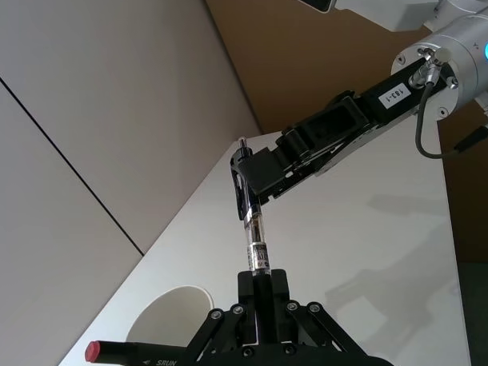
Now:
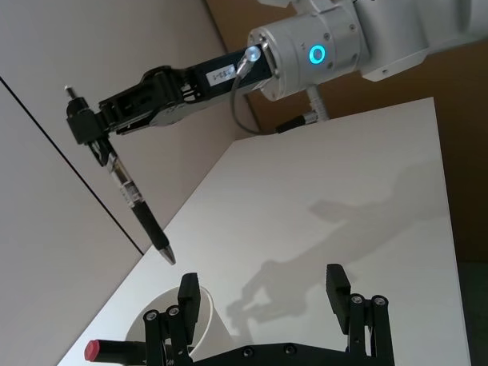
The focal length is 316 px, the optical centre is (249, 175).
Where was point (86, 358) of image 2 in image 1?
[87, 359]
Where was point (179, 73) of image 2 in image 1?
moved
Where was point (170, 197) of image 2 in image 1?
[171, 198]
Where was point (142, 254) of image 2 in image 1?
[142, 254]
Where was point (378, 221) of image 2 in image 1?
[379, 221]
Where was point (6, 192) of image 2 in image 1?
[5, 192]
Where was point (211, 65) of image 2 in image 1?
moved
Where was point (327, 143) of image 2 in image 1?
hidden
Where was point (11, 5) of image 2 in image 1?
[11, 5]
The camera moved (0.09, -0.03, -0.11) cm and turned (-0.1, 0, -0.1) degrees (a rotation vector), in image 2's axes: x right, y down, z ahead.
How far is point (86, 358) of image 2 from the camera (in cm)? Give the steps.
In image 1: (87, 359)
Lens distortion: small
Corrected for the turn = (87, 359) rotated by (0.1, 0, 0.1) degrees = (87, 358)
Disparity in x = 87 - 86 = 1 px, too small to triangulate
Estimated depth ≈ 23.9 cm
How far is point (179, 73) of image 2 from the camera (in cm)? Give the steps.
In image 1: it moved, so can't triangulate
Estimated depth ≈ 21.3 cm
